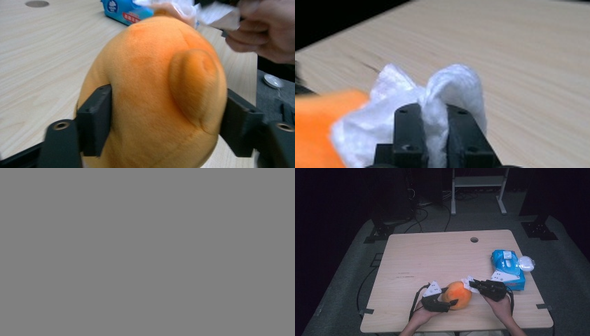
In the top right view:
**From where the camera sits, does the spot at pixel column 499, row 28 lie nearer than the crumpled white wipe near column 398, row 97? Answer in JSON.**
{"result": false}

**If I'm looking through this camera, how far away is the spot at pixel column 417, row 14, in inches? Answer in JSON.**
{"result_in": 22.9}

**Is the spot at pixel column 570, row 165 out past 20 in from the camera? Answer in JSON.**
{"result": false}

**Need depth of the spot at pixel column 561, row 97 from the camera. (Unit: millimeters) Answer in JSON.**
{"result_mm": 317}

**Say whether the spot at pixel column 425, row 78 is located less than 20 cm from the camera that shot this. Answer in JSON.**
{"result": false}

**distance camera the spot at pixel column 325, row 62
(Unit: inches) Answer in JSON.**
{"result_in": 17.9}

